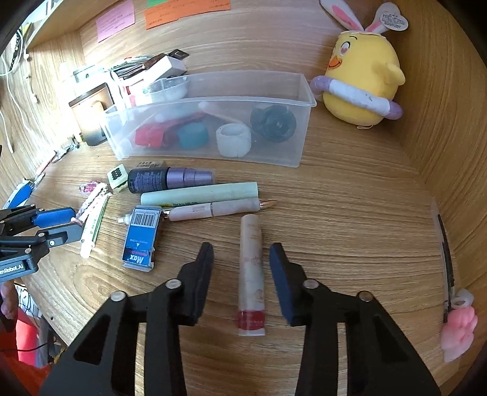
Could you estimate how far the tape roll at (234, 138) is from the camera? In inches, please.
6.9

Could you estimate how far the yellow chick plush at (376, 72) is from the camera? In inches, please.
6.1

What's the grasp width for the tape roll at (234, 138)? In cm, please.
3.5

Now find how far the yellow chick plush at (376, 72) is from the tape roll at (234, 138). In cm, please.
21.9

